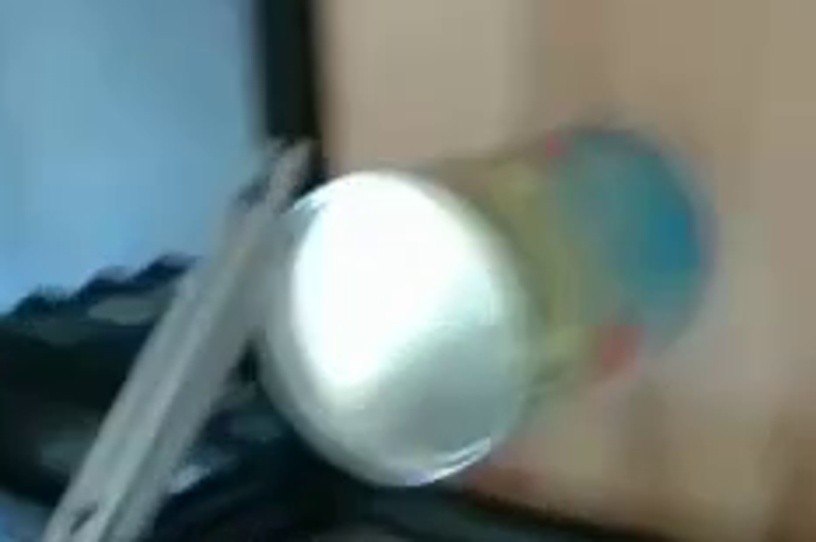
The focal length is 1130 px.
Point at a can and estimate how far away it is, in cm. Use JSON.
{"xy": [481, 284], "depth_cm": 22.4}
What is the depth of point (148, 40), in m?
1.435
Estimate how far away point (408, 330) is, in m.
0.240
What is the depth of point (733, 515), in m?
0.306
